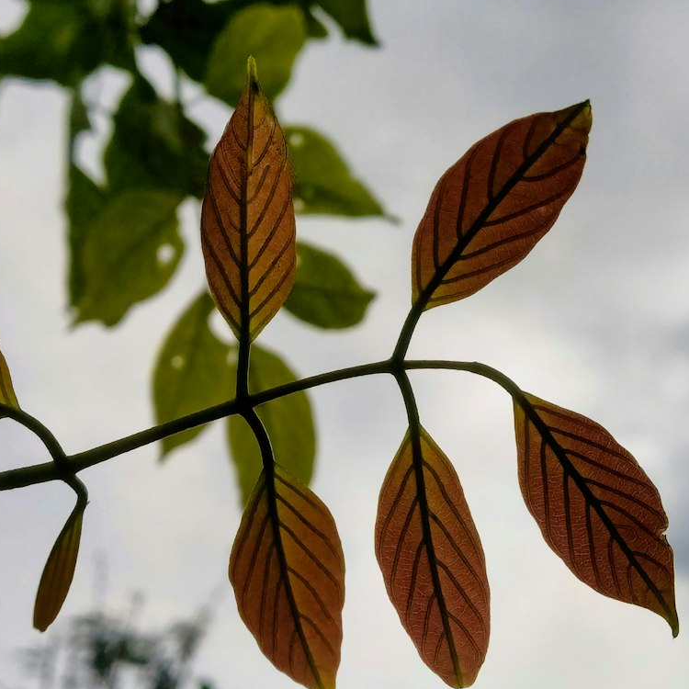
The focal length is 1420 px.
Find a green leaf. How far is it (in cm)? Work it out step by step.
Position in the image: (206, 23)
Endpoints: (143, 39), (293, 0)
Span in the image = √((293 − 143)² + (39 − 0)²) = 155 px
Actual span ≈ 5.6 cm
Distance from the camera = focal length × actual span ÷ span in the image = 1420 × 5.6 ÷ 155 = 51.3 cm
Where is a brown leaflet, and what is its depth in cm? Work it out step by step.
Position in the image: (250, 217)
Endpoints: (248, 337), (252, 62)
Span in the image = √((252 − 248)² + (337 − 62)²) = 275 px
Actual span ≈ 5.2 cm
Distance from the camera = focal length × actual span ÷ span in the image = 1420 × 5.2 ÷ 275 = 26.9 cm
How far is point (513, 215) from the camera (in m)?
0.271
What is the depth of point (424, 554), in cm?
28.1
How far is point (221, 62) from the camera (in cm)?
47.4
